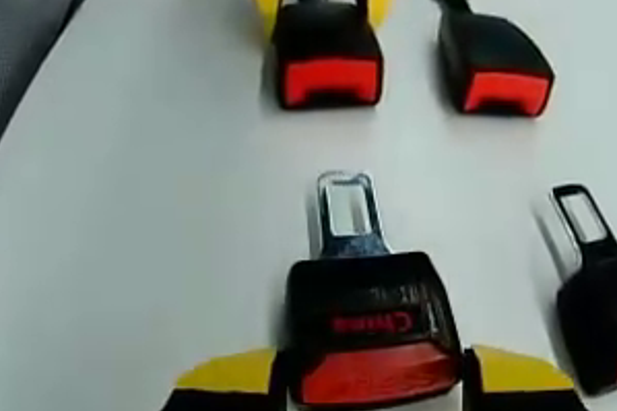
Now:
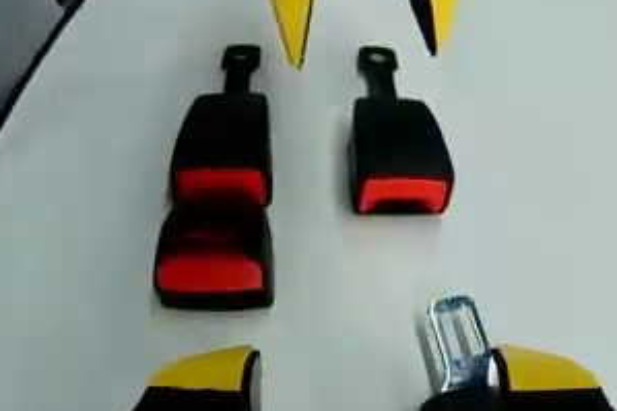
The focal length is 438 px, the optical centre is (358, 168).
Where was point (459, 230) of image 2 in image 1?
[551, 138]
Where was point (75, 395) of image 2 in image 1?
[160, 304]
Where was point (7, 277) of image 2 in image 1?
[68, 184]
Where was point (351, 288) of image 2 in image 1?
[467, 178]
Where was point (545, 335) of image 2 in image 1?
out of view
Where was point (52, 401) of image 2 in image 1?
[129, 315]
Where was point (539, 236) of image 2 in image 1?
out of view
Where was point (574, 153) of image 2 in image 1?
out of view
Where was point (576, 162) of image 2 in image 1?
out of view
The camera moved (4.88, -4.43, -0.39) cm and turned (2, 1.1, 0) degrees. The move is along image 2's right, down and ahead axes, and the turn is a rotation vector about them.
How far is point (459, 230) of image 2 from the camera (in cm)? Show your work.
Match in image 1: (551, 138)
Lens distortion: too large to triangulate
Depth ~ 22.9 cm
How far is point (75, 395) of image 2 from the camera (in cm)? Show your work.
Match in image 1: (160, 304)
Lens distortion: too large to triangulate
Depth ~ 14.1 cm
